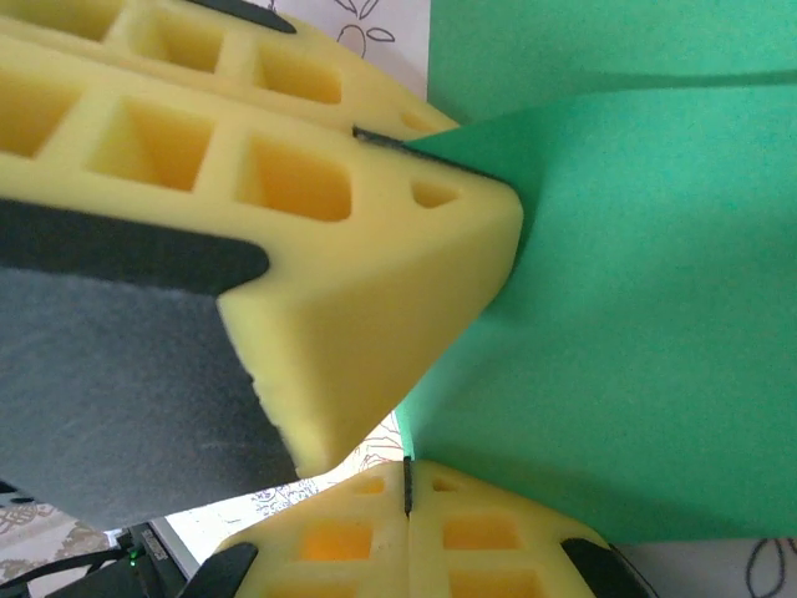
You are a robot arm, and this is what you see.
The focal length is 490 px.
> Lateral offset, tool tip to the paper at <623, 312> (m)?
Around 0.024 m to the right.
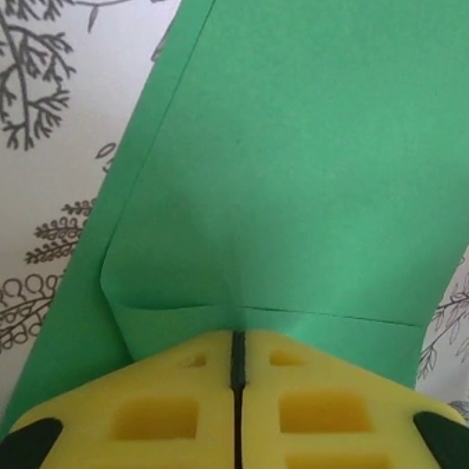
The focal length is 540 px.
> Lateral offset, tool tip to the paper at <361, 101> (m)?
Around 0.022 m to the right.
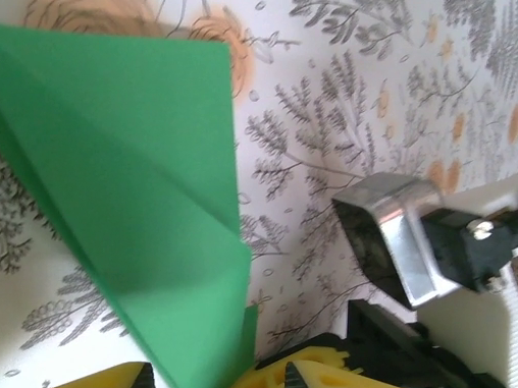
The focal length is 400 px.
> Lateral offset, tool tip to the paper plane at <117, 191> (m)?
Around 0.028 m to the left.
